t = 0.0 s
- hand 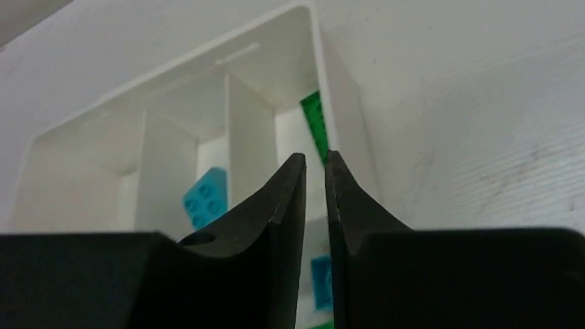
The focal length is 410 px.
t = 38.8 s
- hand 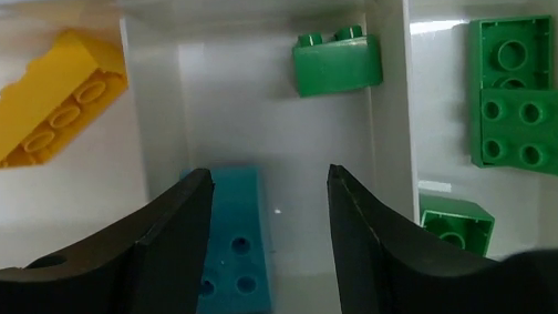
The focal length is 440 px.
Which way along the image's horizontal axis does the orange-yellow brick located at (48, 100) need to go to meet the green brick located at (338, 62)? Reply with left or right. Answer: right
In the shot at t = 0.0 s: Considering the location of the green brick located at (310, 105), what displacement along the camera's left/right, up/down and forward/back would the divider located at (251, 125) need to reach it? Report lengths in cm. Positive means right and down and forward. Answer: +4.4, -1.5, +0.7
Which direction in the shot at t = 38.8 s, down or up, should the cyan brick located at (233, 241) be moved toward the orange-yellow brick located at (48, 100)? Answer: up
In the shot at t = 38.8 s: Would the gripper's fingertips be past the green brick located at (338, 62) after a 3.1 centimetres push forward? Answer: no
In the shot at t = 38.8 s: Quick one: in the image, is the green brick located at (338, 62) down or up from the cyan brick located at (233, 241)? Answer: up
